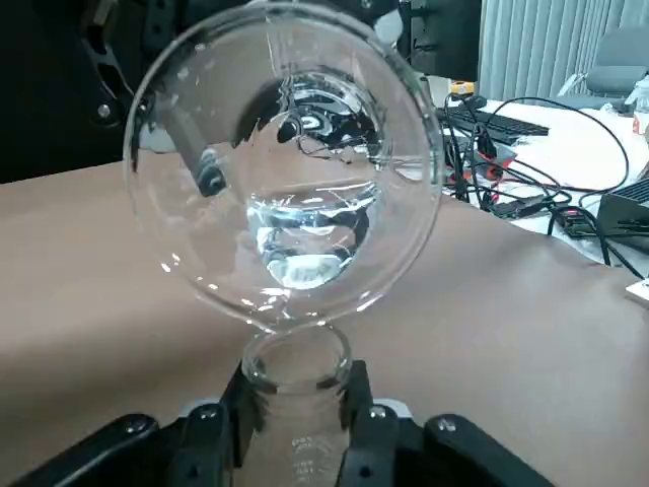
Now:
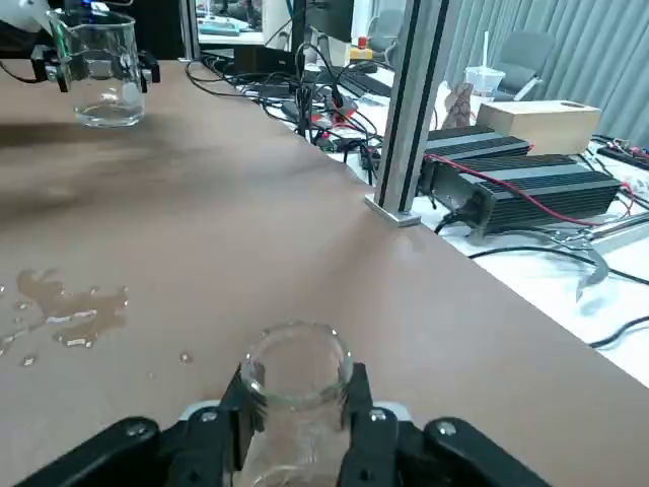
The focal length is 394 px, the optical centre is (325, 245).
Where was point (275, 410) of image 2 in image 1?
moved
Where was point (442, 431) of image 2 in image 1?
on the gripper
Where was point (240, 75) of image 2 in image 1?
hidden
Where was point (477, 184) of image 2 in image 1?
out of view
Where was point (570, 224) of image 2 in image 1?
out of view
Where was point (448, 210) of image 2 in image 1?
out of view
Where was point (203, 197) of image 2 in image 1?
[406, 316]
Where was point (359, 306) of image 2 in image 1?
out of view
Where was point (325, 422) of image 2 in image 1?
moved
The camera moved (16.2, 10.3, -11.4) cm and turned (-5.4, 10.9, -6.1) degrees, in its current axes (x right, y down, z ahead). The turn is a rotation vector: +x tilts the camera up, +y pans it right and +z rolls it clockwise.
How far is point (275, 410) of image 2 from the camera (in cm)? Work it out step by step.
Same point in image 1: it moved, so can't triangulate
Depth by eye ≈ 12.9 cm
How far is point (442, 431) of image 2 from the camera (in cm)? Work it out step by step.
Same point in image 1: it moves with the camera, so can't triangulate
Depth by eye ≈ 10.2 cm
